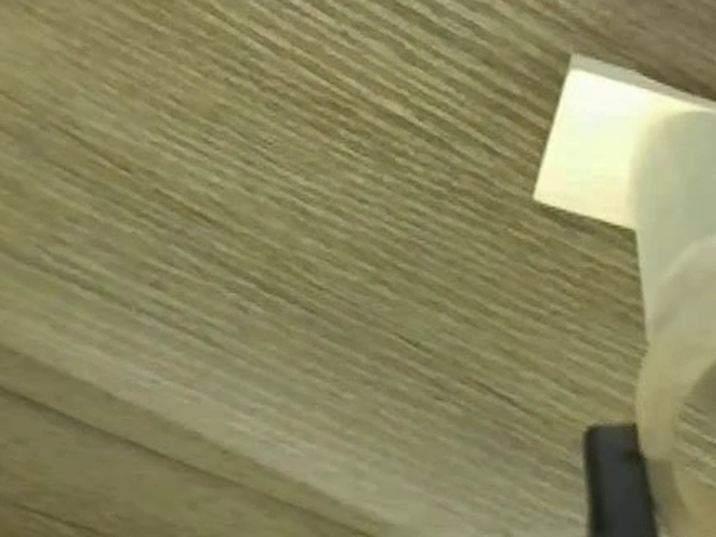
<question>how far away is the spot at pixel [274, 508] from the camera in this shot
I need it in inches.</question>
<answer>Approximately 13.0 in.</answer>
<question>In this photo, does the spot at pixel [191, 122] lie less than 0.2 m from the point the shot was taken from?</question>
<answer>No.</answer>
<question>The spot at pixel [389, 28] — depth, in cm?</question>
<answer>Its depth is about 28.8 cm.</answer>
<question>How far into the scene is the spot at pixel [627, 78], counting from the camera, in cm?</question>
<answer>Estimated at 26.2 cm.</answer>
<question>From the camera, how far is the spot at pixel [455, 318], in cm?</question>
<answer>Approximately 30.5 cm.</answer>
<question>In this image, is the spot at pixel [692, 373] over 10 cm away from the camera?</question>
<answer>Yes.</answer>
